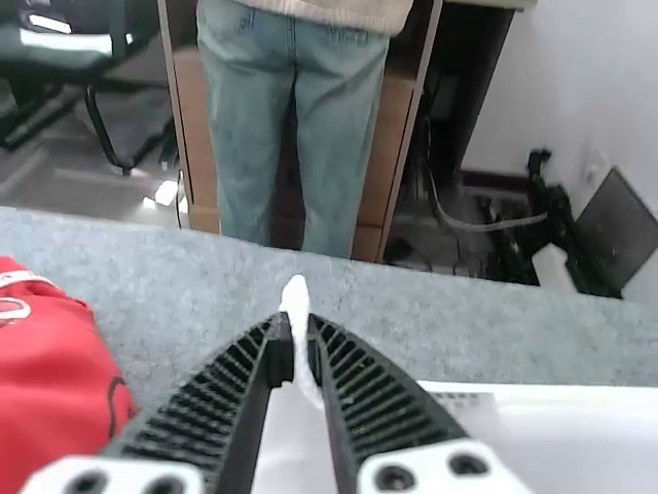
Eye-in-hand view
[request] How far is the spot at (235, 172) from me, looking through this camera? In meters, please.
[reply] Around 0.917 meters.
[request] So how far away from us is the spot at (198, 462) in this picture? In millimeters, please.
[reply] I'd estimate 79 millimeters.
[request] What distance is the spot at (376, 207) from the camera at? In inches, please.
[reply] That's 45.7 inches.
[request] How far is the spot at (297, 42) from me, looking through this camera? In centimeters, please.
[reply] Its depth is about 75.1 centimeters.
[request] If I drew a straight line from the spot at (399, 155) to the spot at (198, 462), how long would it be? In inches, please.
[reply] I'd say 41.1 inches.
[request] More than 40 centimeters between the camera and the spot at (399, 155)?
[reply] yes
